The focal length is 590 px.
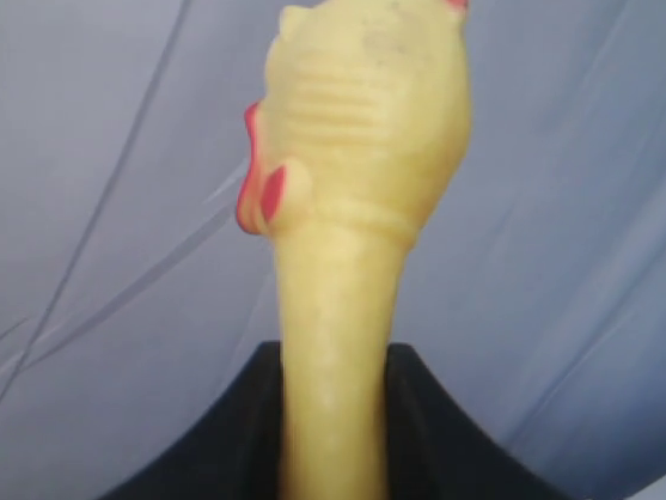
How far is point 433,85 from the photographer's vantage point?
105 mm

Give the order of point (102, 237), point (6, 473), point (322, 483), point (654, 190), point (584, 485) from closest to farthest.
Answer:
1. point (322, 483)
2. point (102, 237)
3. point (6, 473)
4. point (654, 190)
5. point (584, 485)

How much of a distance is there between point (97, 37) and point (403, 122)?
236 millimetres

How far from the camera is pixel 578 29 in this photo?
1.591ft

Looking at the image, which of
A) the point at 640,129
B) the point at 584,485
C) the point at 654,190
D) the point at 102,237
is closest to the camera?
the point at 102,237

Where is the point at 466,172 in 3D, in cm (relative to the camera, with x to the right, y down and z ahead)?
(11.4, -6.6, 50.0)

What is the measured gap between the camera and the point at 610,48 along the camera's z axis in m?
0.521

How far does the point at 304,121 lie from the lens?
0.108 meters

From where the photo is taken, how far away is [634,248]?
0.761 m

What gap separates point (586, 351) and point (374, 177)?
836 mm

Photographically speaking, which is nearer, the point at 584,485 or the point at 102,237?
the point at 102,237

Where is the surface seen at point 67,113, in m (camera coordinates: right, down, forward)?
(-0.133, -0.069, 0.295)

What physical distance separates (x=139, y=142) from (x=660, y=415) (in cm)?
127.6

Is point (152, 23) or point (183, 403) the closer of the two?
point (152, 23)

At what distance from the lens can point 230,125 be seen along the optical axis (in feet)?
1.153

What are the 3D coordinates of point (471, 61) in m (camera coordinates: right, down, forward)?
(0.103, -0.141, 0.436)

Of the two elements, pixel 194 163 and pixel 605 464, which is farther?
pixel 605 464

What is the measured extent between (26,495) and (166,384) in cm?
11.4

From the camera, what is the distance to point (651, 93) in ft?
1.961

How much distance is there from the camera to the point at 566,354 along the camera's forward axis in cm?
81.5

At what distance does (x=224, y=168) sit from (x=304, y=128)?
26.5cm

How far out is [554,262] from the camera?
663mm

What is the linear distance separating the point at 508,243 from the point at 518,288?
7.9cm
